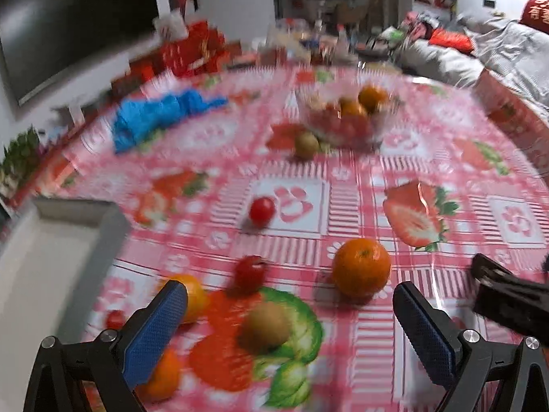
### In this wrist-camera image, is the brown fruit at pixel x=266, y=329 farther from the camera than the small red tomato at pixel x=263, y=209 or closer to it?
closer

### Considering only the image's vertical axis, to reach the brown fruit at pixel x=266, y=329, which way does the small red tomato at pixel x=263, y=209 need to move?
down

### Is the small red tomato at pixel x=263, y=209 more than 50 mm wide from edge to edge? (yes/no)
no

